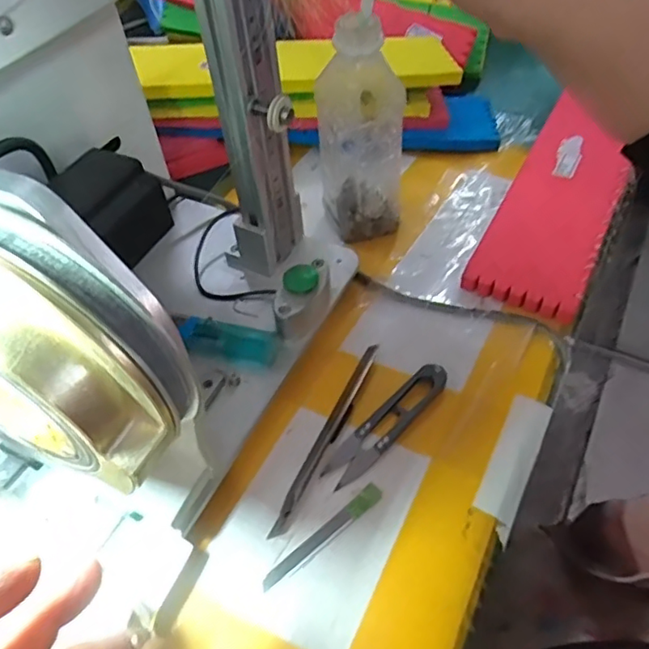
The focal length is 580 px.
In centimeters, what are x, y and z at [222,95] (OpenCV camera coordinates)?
(-5.7, -12.9, 32.7)

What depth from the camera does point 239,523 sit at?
1.057 feet

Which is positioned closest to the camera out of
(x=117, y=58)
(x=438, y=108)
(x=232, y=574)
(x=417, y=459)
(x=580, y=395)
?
(x=232, y=574)

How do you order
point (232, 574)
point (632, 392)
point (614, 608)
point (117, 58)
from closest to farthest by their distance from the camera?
point (232, 574)
point (117, 58)
point (614, 608)
point (632, 392)

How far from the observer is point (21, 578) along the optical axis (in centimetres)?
15.8

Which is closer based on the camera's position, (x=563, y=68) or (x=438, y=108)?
(x=563, y=68)

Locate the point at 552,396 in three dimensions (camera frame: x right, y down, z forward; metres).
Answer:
(0.144, 0.045, 0.366)

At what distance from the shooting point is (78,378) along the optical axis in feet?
0.604

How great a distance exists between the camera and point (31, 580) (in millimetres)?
161

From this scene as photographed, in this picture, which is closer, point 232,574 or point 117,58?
point 232,574

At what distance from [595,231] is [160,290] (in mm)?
327

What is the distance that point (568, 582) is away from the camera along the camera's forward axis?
48.0 cm

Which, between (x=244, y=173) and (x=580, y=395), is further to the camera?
(x=580, y=395)

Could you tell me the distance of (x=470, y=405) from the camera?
1.204ft

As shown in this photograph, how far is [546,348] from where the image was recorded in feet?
1.273

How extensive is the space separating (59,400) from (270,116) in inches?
8.19

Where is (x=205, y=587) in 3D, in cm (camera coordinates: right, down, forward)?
(-6.2, 13.7, 30.2)

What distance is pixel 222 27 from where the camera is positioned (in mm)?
299

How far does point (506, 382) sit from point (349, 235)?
0.170 m

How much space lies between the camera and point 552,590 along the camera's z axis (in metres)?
0.479

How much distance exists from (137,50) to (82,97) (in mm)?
128

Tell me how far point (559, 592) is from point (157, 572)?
0.348 metres

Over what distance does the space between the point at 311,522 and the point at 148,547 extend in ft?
0.282
